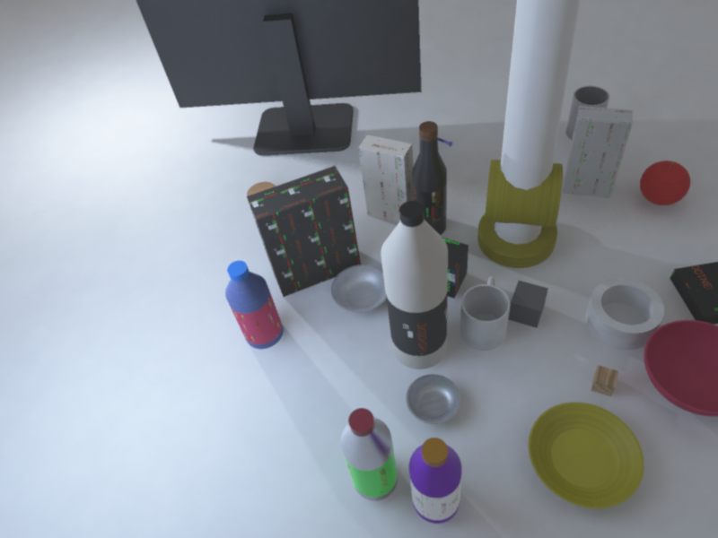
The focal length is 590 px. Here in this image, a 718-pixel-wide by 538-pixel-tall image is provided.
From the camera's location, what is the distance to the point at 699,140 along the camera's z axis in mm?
1187

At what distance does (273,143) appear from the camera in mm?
1318

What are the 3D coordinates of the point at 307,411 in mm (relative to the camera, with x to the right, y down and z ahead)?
(-79, 218, 900)

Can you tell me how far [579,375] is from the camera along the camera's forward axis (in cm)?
88.9

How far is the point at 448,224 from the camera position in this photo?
3.659 ft

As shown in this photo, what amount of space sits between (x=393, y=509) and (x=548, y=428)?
0.246 m

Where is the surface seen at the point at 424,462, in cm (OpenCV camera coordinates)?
(7.5, 22.4, 68.0)

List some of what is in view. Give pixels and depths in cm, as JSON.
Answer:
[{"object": "block", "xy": [604, 380], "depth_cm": 84.8}, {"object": "cube", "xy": [528, 303], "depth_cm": 92.4}, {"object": "bottle", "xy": [253, 307], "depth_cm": 89.5}]

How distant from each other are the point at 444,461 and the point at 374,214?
1.911ft

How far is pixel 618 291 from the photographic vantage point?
94.1 cm

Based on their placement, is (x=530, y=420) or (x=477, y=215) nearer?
(x=530, y=420)

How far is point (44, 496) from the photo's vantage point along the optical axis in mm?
860

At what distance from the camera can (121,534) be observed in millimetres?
812

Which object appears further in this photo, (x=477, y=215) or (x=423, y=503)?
(x=477, y=215)

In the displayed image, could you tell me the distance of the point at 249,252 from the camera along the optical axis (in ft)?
3.695

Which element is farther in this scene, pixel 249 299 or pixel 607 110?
pixel 607 110

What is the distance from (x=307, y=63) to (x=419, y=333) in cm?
66.5

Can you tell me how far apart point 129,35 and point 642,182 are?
1471 millimetres
